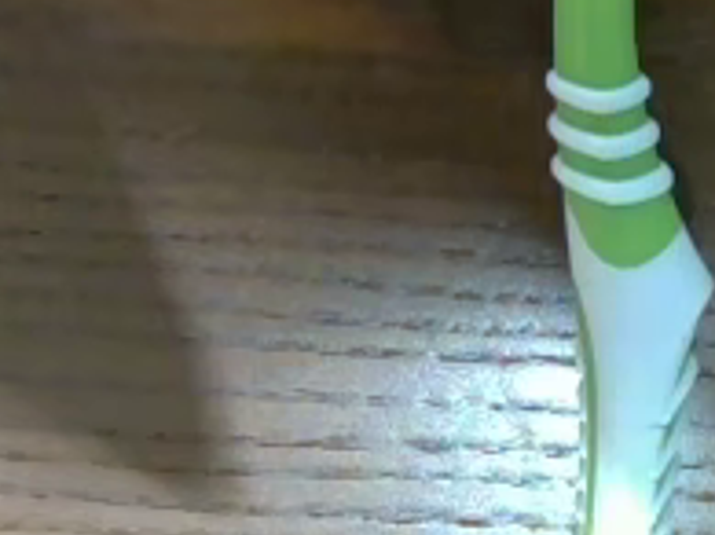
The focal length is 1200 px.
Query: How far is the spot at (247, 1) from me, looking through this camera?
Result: Roughly 0.103 m.
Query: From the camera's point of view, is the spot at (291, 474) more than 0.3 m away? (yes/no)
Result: No.
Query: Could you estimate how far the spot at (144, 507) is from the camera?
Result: Roughly 0.124 m.
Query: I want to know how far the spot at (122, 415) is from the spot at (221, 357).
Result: Roughly 0.012 m.
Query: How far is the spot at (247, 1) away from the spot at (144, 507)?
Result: Roughly 0.051 m.
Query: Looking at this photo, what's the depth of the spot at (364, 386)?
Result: Roughly 0.114 m.
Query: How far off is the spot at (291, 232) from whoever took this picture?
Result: Roughly 0.110 m.
